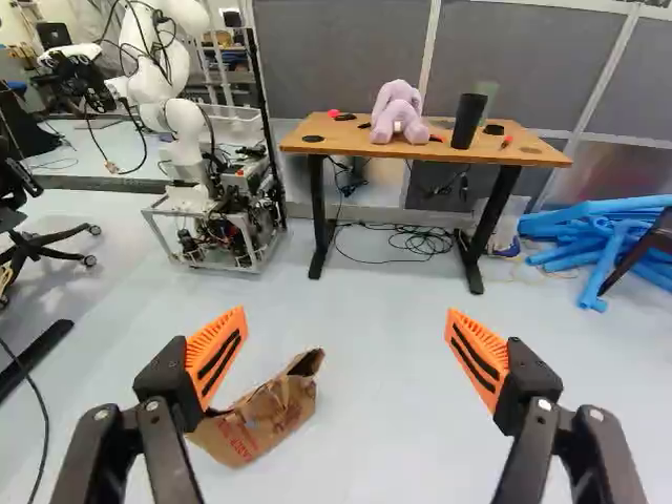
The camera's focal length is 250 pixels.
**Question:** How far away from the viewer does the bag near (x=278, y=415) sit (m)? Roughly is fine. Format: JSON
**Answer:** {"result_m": 0.78}

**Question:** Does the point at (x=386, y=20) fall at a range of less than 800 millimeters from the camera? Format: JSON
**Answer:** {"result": false}

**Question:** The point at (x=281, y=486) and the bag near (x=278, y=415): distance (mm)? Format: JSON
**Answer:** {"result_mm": 203}

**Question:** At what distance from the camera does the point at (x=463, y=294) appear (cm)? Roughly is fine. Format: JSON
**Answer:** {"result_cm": 132}

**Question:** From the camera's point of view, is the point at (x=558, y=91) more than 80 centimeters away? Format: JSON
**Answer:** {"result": true}

